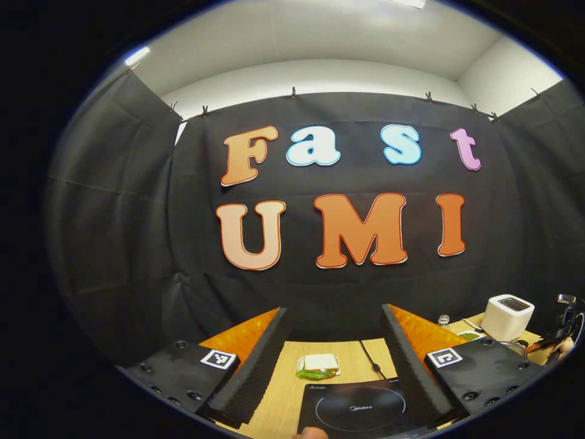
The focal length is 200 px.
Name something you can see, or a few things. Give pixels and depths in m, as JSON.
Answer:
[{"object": "cloth rise white walls", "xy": [318, 77], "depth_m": 1.412}]

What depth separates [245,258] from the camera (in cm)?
78.0

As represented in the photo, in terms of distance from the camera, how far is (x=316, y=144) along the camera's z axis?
782 mm

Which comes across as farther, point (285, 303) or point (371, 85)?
point (371, 85)

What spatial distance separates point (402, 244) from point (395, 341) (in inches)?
26.40

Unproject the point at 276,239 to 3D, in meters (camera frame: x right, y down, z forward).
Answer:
(-0.062, 0.090, 0.758)

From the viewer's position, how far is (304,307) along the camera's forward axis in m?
0.71

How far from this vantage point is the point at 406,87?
124.3 cm

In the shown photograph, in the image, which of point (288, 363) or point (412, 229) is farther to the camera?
point (412, 229)

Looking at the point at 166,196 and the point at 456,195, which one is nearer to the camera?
the point at 456,195

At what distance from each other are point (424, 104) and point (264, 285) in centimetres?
131.3

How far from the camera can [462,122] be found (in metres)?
0.64

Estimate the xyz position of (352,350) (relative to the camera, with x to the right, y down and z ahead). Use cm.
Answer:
(19.2, 55.6, 54.3)

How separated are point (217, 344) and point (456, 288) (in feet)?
3.03

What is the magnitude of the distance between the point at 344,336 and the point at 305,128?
3.450ft

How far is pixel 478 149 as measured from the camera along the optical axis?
604 millimetres

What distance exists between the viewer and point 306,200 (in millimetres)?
752

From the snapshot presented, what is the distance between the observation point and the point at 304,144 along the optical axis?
79.3 cm
